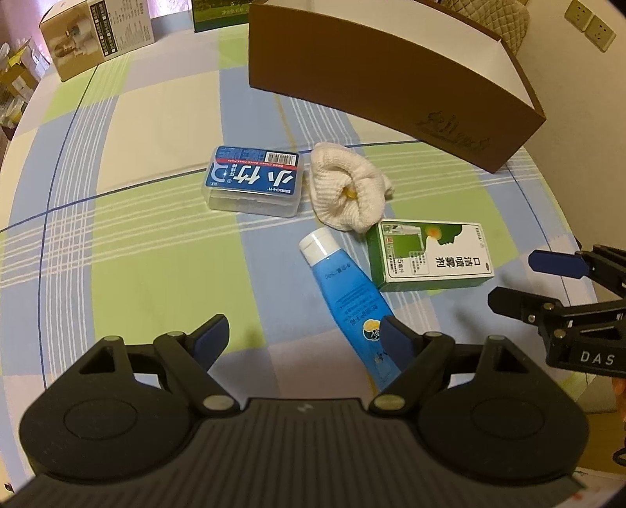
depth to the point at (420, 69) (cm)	23
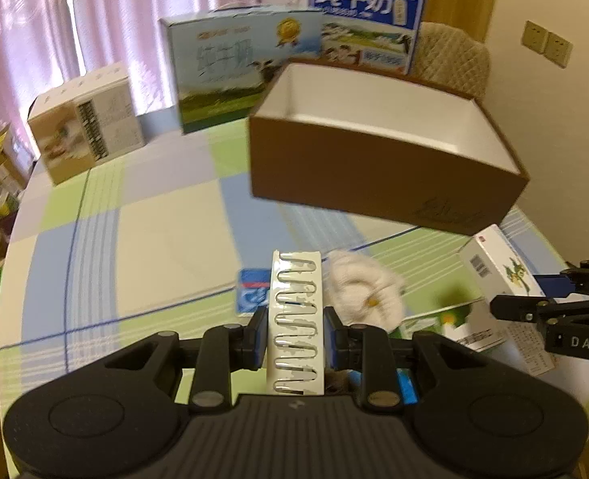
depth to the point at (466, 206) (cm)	33
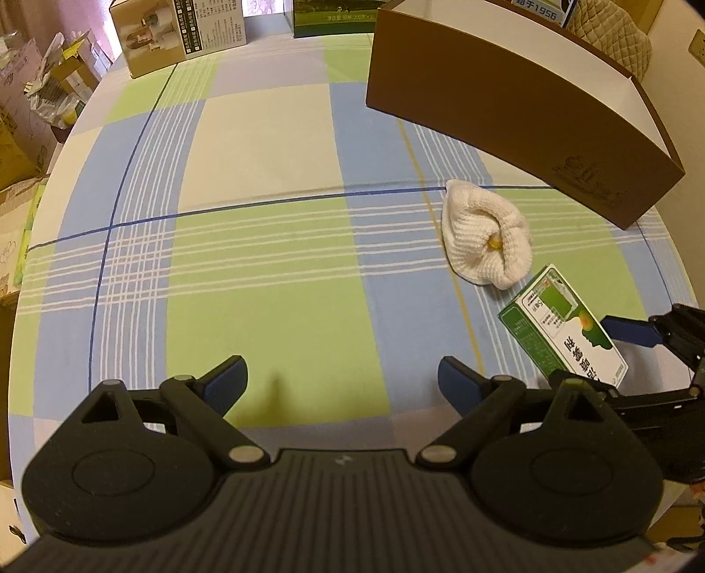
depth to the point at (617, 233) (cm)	28
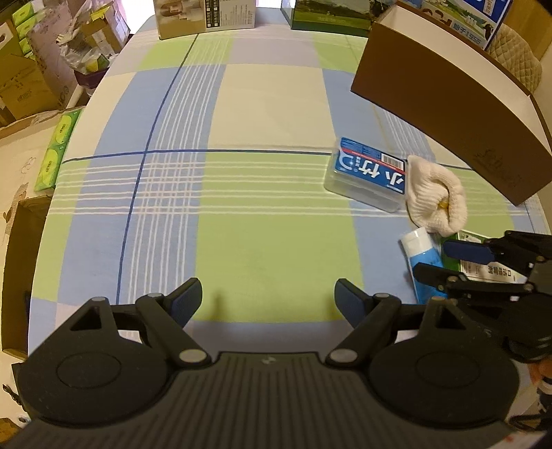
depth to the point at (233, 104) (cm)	30
